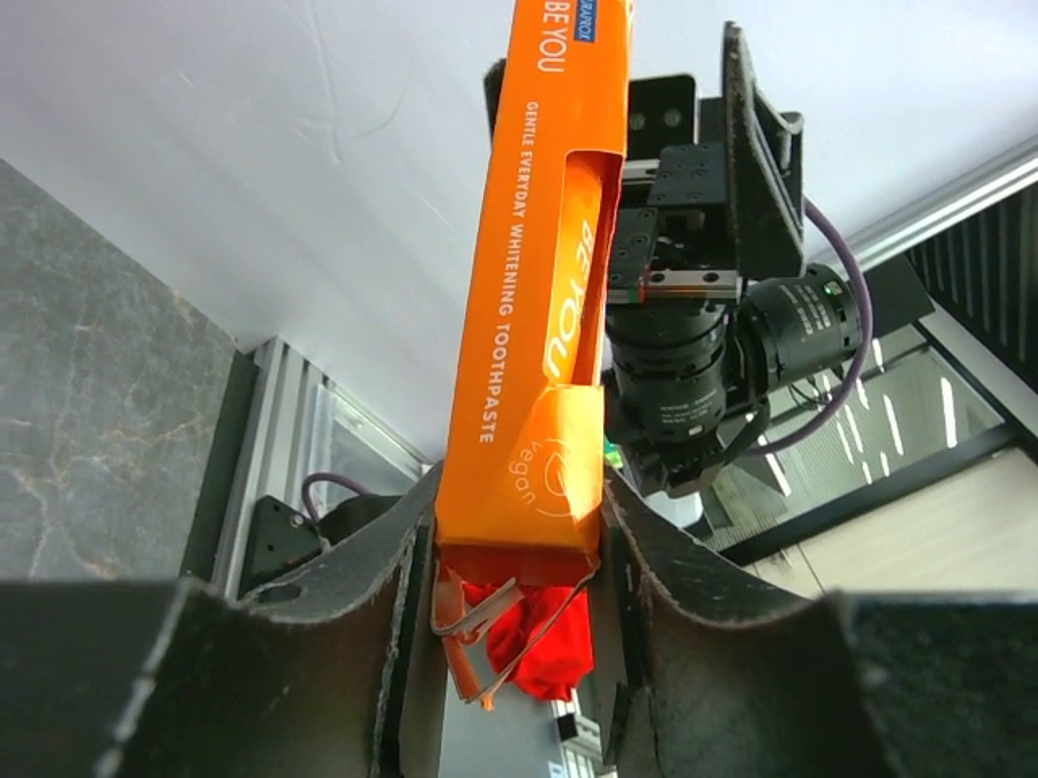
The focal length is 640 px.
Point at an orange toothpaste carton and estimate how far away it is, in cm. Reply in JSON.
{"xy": [521, 487], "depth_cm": 10.8}
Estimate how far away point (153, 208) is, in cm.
54.8
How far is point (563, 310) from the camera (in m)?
0.124
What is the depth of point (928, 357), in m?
4.163
